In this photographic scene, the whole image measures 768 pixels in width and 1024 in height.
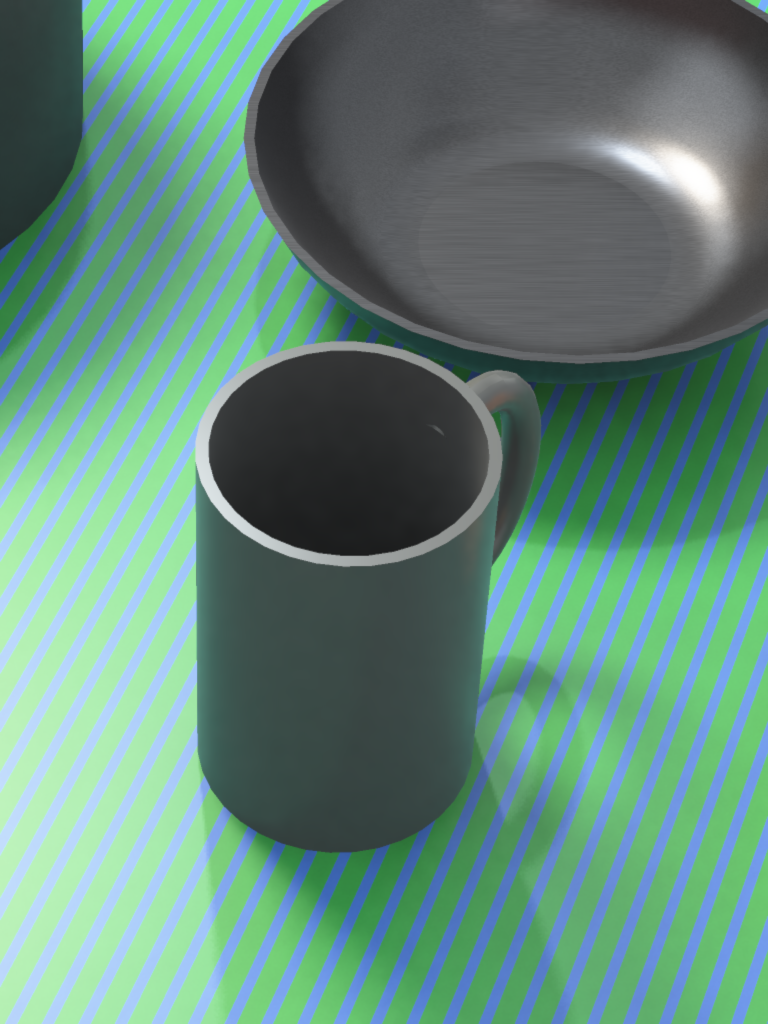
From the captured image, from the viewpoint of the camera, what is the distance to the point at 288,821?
76.6 centimetres

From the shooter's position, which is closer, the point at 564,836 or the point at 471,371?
the point at 564,836

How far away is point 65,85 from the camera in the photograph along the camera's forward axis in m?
0.905

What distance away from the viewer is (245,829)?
2.545 feet

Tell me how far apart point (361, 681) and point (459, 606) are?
0.029 metres

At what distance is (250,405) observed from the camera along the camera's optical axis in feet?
2.415

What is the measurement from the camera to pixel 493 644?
819mm

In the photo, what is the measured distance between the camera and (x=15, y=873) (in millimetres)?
764

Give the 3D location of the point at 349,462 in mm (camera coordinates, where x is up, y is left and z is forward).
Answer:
(12, 8, 765)

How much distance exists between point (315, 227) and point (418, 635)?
211 mm

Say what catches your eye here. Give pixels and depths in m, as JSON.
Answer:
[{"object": "mug", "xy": [350, 641], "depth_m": 0.711}]

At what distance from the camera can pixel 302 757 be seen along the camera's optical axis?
2.444 feet

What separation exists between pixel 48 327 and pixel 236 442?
166mm

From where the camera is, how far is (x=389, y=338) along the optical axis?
0.893 metres

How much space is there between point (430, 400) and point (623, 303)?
0.175m

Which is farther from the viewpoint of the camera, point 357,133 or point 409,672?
point 357,133

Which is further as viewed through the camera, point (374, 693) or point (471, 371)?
point (471, 371)

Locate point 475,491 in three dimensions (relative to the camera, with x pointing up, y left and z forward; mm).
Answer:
(5, -22, 740)
